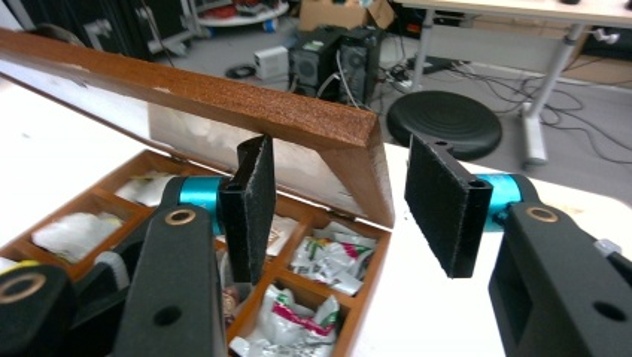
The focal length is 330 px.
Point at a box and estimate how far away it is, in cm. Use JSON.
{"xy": [348, 15], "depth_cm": 222.6}
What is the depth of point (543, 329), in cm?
5.6
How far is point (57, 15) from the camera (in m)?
1.55
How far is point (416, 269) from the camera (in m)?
0.28
